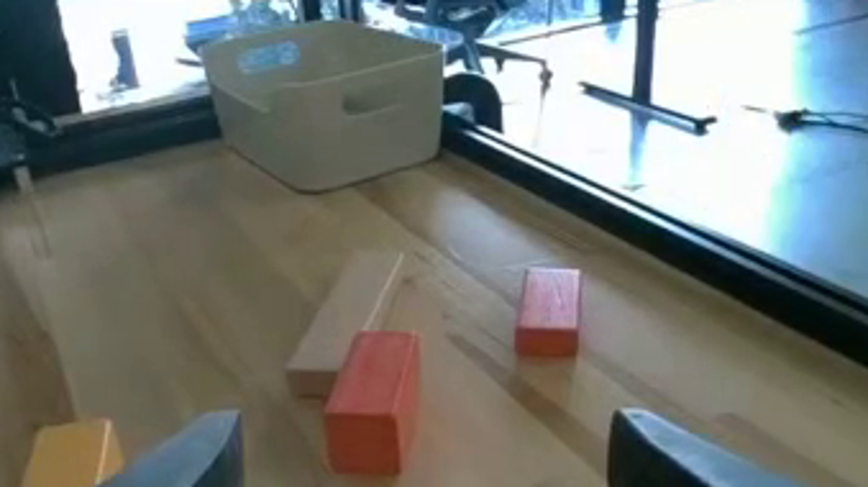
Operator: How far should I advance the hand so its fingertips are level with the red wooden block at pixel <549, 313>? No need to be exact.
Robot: around 280mm
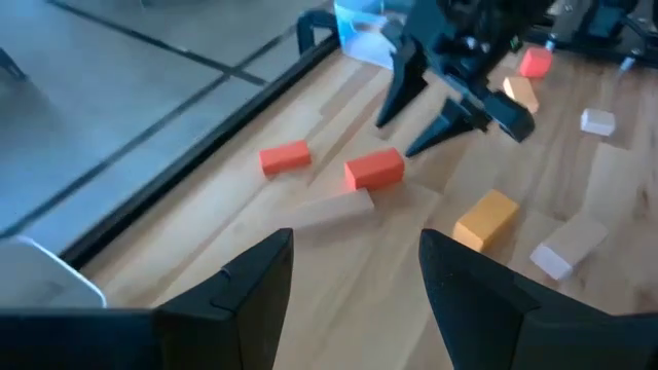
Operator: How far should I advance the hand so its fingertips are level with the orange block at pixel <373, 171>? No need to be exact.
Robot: around 250mm
